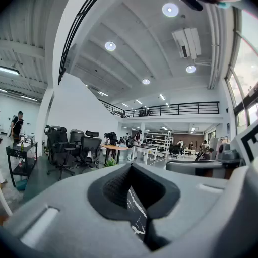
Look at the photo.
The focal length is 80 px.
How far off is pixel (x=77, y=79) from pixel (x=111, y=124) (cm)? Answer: The distance is about 317.4 cm.
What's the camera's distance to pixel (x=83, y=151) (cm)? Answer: Roughly 179.2 cm from the viewpoint.
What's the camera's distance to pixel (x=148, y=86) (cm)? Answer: Around 604.3 cm.
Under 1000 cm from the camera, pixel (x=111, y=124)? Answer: yes
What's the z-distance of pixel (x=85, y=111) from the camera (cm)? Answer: Estimated at 343.5 cm.
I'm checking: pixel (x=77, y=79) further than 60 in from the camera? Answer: yes
